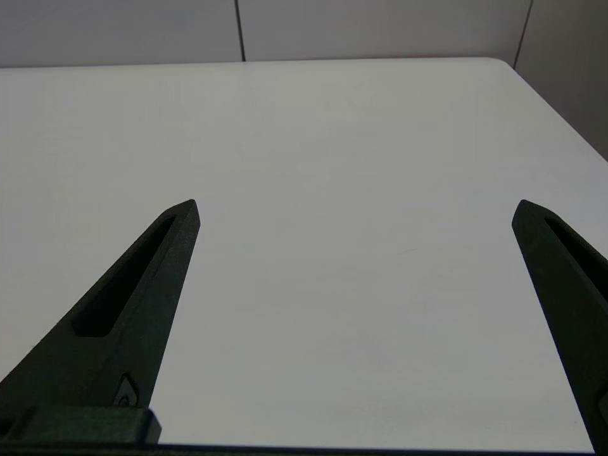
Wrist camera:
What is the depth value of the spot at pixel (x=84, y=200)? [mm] about 399 mm
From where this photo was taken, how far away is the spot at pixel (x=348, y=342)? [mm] about 273 mm
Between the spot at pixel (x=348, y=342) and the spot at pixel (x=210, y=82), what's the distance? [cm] about 45.6 cm
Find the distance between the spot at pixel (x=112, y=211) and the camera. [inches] about 15.1 in
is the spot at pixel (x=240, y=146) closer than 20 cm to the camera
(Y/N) N
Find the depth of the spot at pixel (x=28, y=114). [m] about 0.542 m
